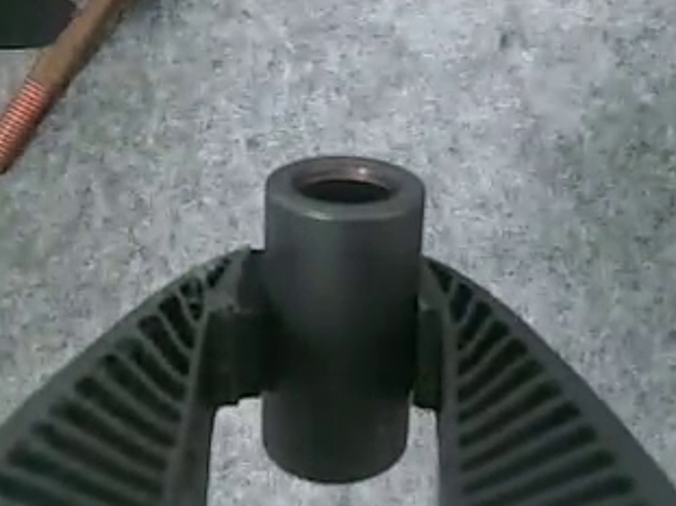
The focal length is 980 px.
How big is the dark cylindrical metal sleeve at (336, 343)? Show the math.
Physical size ≈ 4.2 cm
Endpoints: (328, 481), (347, 158)
Apparent size = √((347 - 328)² + (481 - 158)²) = 324 px
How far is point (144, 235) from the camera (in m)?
0.252
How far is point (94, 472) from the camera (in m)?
0.090
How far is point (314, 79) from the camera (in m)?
0.259
